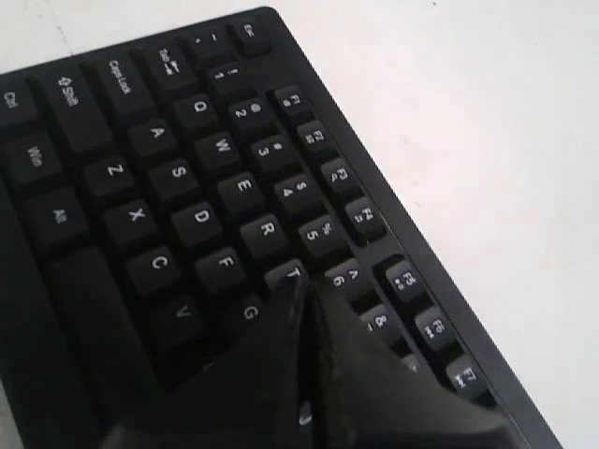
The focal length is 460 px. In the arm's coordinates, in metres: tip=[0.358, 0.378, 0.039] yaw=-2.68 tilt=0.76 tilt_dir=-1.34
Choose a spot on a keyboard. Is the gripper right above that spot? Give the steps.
Keyboard: at (183, 167)
Going straight down, the gripper lands at: (279, 345)
Offset right in the image: about -0.037 m
Offset up in the image: about 0.060 m
Image right, in the arm's axes = (cos(yaw), sin(yaw)) = (cos(-2.68), sin(-2.68)) = (-0.895, -0.445)
Image up, in the arm's axes = (-sin(yaw), cos(yaw)) = (0.445, -0.895)
Move = offset right * image right + offset up * image up = -0.037 * (-0.895, -0.445) + 0.060 * (0.445, -0.895) = (0.060, -0.037) m
Target = tip + move = (0.358, 0.378) + (0.060, -0.037) = (0.418, 0.341) m
Distance to move = sqrt(0.060^2 + (-0.037)^2) = 0.070 m
Lined up (within 0.02 m)? 0.070 >= 0.02, so no
